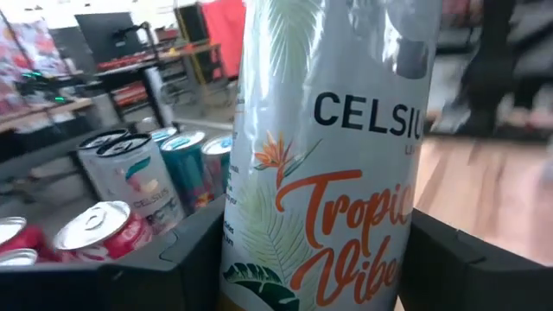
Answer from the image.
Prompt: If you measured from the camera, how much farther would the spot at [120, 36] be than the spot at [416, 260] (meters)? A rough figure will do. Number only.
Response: 2.84

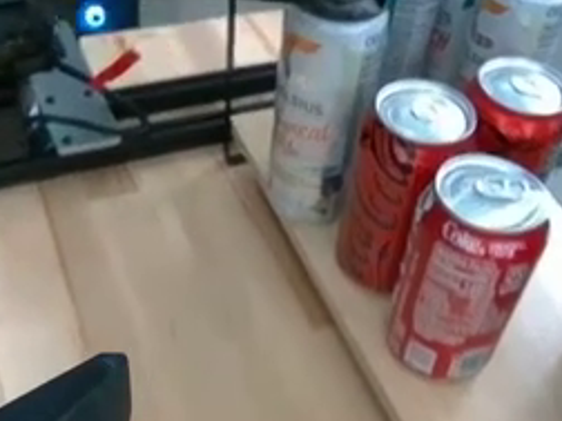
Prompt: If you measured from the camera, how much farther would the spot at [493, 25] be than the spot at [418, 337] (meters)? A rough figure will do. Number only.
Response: 0.06

